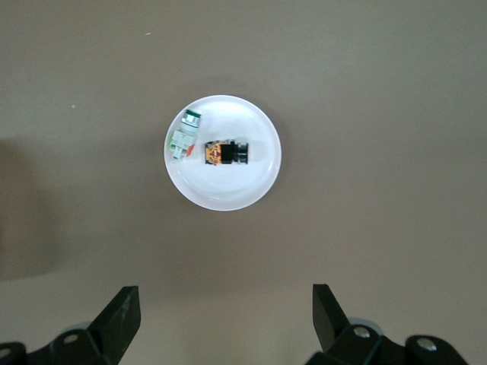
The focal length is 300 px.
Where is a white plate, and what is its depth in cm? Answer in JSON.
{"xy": [232, 186], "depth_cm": 49.1}
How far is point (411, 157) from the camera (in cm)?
46.9
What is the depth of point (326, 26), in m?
0.425
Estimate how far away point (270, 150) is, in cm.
46.7
